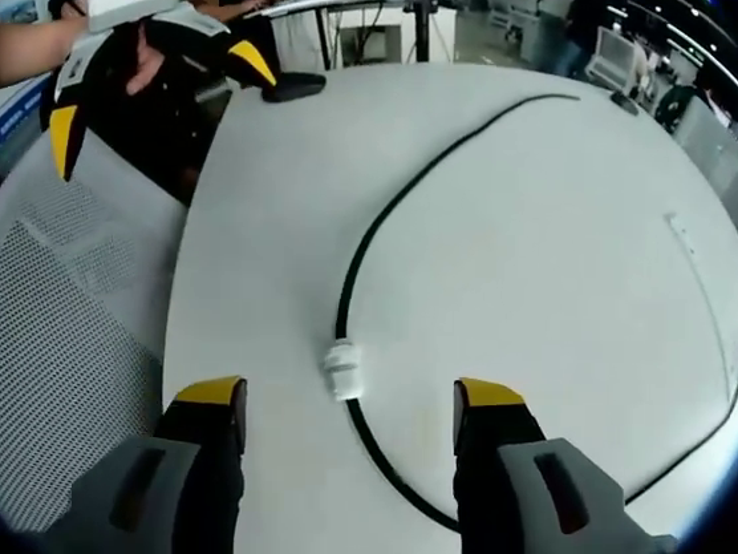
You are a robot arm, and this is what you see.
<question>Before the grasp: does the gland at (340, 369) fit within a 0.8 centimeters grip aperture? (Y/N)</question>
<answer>N</answer>
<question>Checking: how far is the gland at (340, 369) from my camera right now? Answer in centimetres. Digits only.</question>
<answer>13.7</answer>
